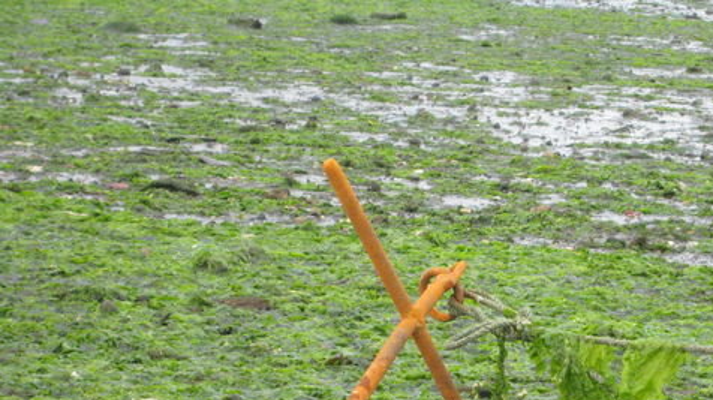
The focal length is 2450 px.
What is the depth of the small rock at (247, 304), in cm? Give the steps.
Edge pixels: (222, 301), (272, 306)
Physical span: about 30.6 cm
Span in the image = sqrt((272 - 222)^2 + (306 - 301)^2) = 50 px
Distance = focal length * physical span / span in the image = 2450 * 30.6 / 50 = 1499.4 cm
